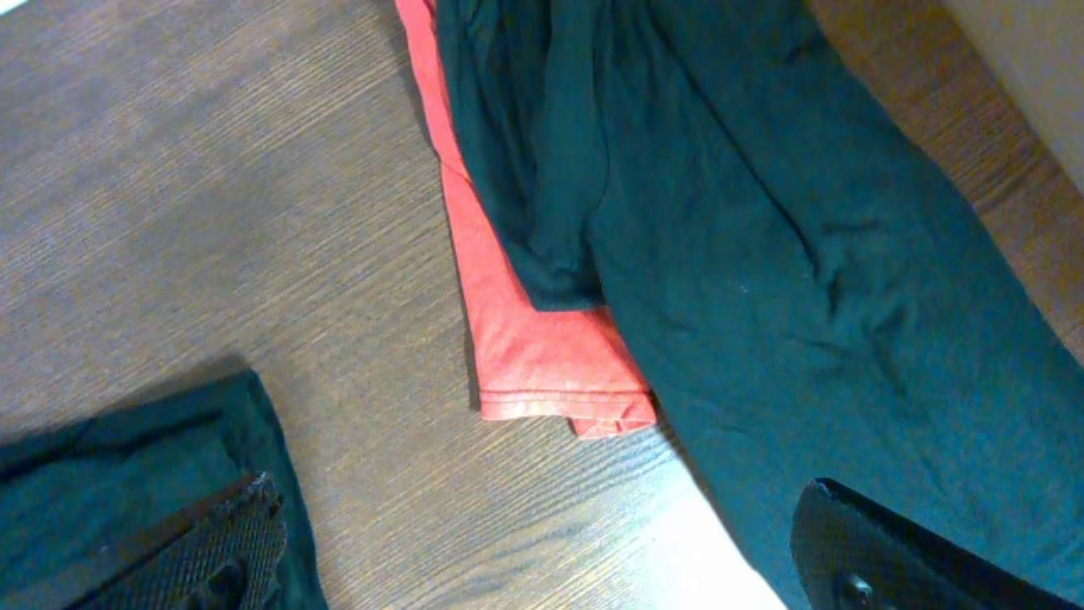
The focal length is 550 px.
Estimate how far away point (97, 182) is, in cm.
30.7
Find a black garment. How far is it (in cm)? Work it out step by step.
Position in the image: (763, 255)
Edges: (654, 390), (932, 161)
Apparent size = sqrt((932 - 654)^2 + (390 - 161)^2) = 360 px
True size ≈ 20.1 cm
Depth = focal length * true size / apparent size = 550 * 20.1 / 360 = 30.7 cm
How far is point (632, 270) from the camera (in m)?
0.28
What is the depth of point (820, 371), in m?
0.29
